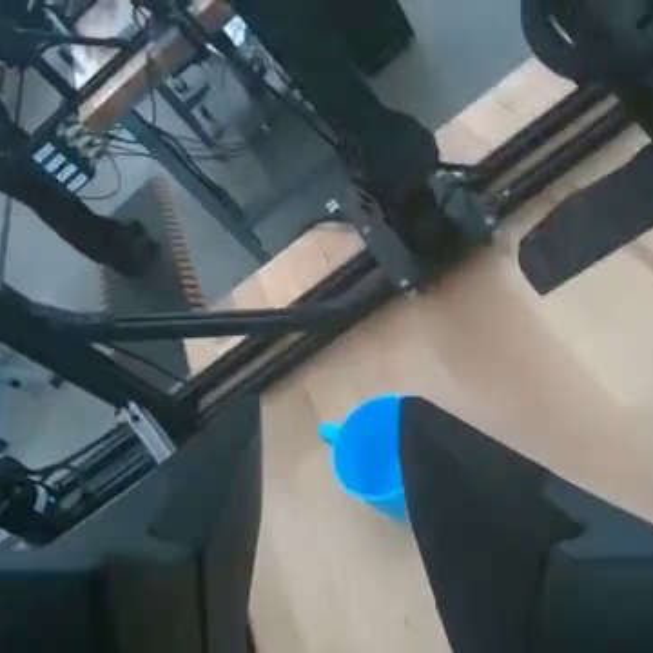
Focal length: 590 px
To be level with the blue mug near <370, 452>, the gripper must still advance 344 millimeters.
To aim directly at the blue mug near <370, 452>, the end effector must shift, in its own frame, down.
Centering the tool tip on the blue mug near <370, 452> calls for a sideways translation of 60 millimeters to the right.
